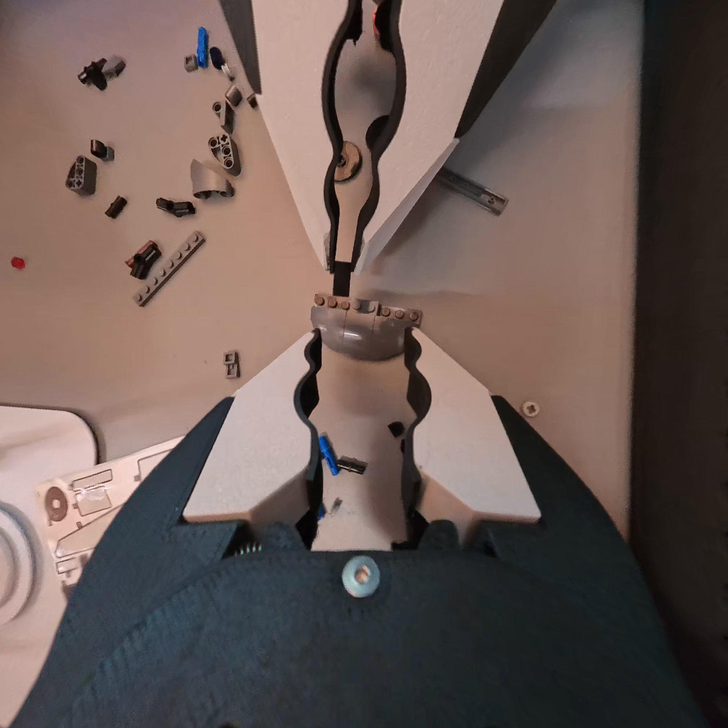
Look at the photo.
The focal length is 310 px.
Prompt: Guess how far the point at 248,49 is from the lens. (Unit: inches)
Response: 3.3

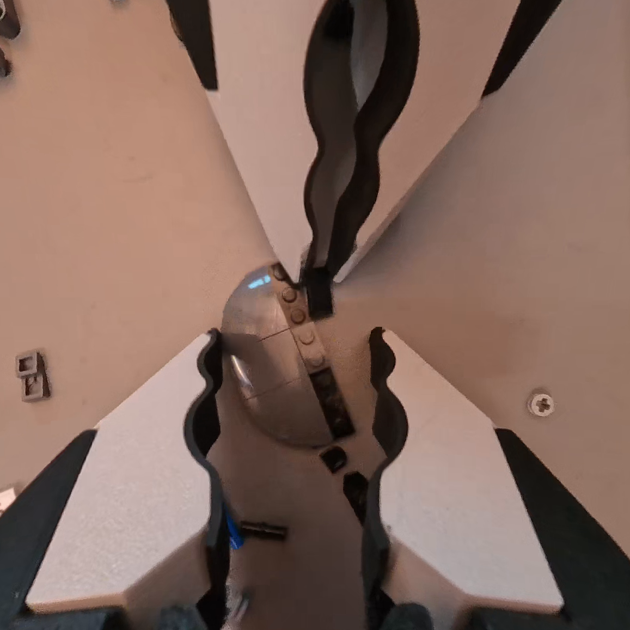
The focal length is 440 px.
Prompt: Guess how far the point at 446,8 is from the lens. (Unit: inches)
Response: 3.8

